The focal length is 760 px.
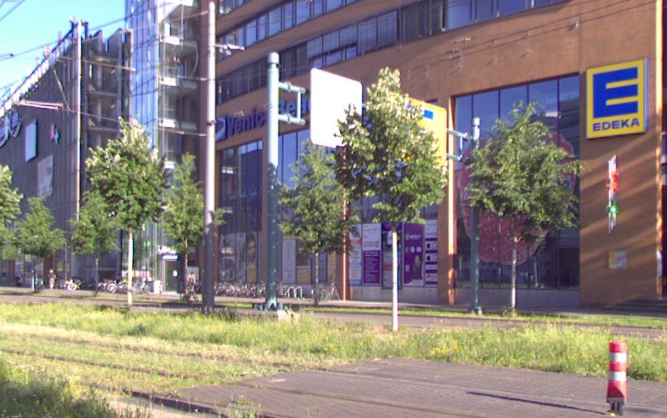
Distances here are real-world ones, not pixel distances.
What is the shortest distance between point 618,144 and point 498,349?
21.0m

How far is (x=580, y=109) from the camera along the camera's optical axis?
113 ft

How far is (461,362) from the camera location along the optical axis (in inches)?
534

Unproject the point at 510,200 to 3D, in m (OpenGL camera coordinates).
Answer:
(6.30, 0.29, -27.32)

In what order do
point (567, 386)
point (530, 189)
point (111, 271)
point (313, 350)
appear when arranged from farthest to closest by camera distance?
point (111, 271), point (530, 189), point (313, 350), point (567, 386)

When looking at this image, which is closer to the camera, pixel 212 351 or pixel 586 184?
pixel 212 351

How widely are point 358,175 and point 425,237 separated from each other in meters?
21.9

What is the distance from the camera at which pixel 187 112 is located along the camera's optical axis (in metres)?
61.8

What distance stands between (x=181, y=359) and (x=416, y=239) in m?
27.7

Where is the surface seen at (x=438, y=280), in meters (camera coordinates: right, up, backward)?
(5.39, -3.56, -38.81)

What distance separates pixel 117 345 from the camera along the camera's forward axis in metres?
16.9

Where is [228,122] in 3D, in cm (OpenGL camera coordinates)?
(-757, 595, -5460)

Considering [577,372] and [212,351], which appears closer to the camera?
[577,372]

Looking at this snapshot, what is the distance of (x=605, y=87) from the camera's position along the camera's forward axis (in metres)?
33.5

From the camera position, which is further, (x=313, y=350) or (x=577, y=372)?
(x=313, y=350)

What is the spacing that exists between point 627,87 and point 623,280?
7944 millimetres

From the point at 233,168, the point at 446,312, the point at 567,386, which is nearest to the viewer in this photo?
the point at 567,386

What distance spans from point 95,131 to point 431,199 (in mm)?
56111

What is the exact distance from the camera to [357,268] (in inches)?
1716

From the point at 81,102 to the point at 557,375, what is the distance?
6756cm

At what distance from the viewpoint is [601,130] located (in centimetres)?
3342

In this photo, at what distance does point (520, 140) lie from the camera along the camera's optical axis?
1135 inches

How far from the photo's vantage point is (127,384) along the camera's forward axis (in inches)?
443
